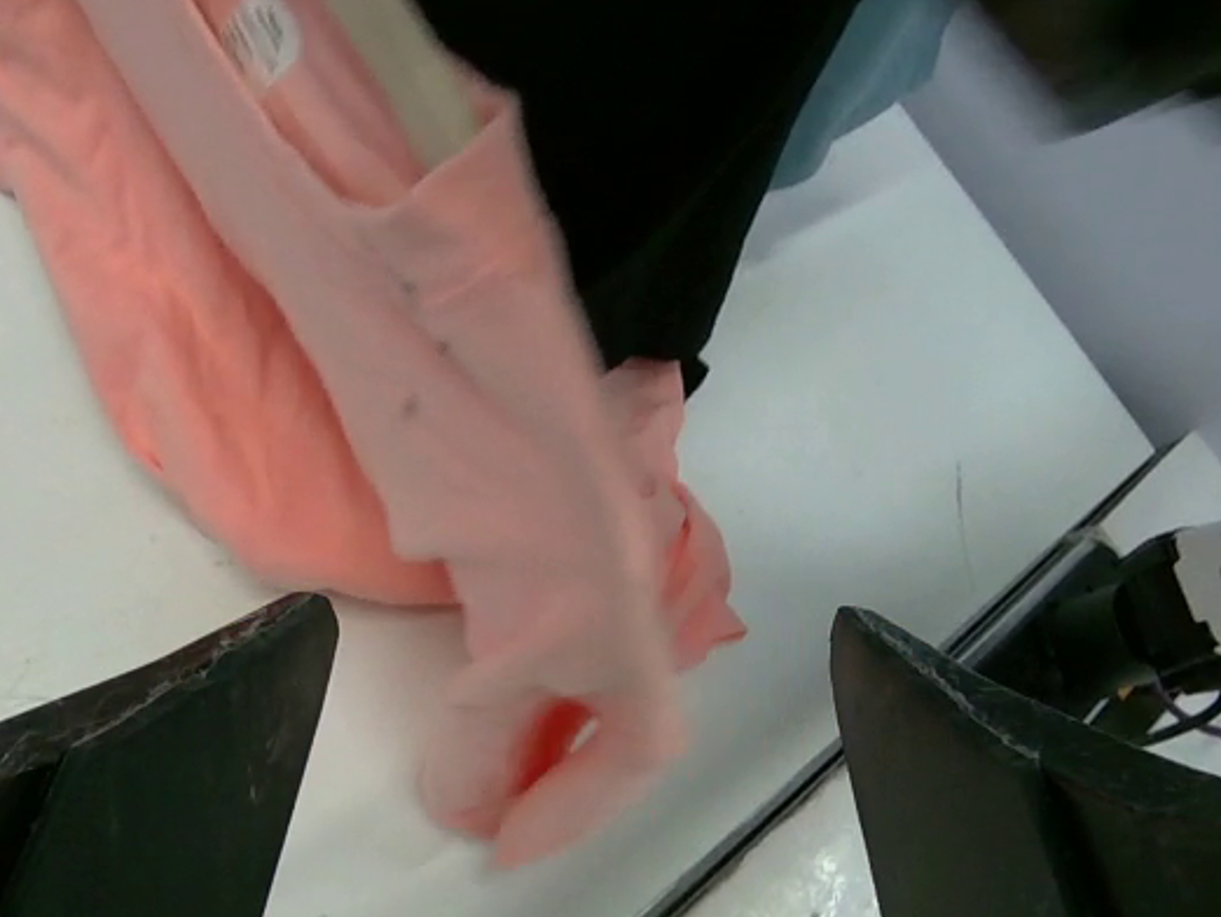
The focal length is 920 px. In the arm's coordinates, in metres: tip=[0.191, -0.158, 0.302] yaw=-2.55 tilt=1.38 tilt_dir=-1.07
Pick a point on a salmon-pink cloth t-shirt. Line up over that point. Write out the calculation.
Salmon-pink cloth t-shirt: at (403, 462)
Spot straight below the gripper: (322, 843)
Gap right in the picture ≈ -0.017 m, ignoring height (the point only appears right of the landing spot because of the viewpoint)
Gap up in the picture ≈ 0.077 m
Picture right, in the arm's axes = (cos(yaw), sin(yaw)) = (cos(-2.55), sin(-2.55)) = (-0.830, -0.558)
Picture up, in the arm's axes = (-sin(yaw), cos(yaw)) = (0.558, -0.830)
Move = gap right × picture right + gap up × picture up = -0.017 × (-0.830, -0.558) + 0.077 × (0.558, -0.830) = (0.057, -0.054) m
Goal = tip + move = (0.191, -0.158) + (0.057, -0.054) = (0.248, -0.212) m
Distance to move = √(0.057² + (-0.054)²) = 0.079 m
Already lined up (within 0.02 m)? 0.079 ≥ 0.02, so no
